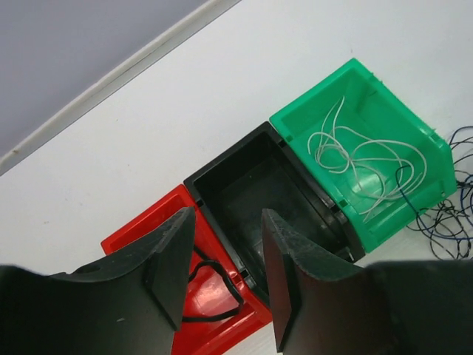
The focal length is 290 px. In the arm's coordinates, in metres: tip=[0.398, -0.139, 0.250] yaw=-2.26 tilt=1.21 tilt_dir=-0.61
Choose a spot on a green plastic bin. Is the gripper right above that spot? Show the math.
Green plastic bin: at (372, 111)
Going straight down, the gripper lands at: (276, 249)
Offset right in the picture: about 0.125 m
Offset up in the picture: about 0.150 m
Picture right, in the arm's axes = (cos(yaw), sin(yaw)) = (cos(-2.26), sin(-2.26)) = (-0.636, -0.772)
Picture up, in the arm's axes = (-sin(yaw), cos(yaw)) = (0.772, -0.636)
Move = offset right * picture right + offset up * picture up = 0.125 * (-0.636, -0.772) + 0.150 * (0.772, -0.636) = (0.036, -0.192) m
New position = tip + move = (0.398, -0.139) + (0.036, -0.192) = (0.434, -0.331) m
Length of the move = sqrt(0.036^2 + (-0.192)^2) = 0.195 m
Lined up (within 0.02 m)? 0.195 >= 0.02, so no
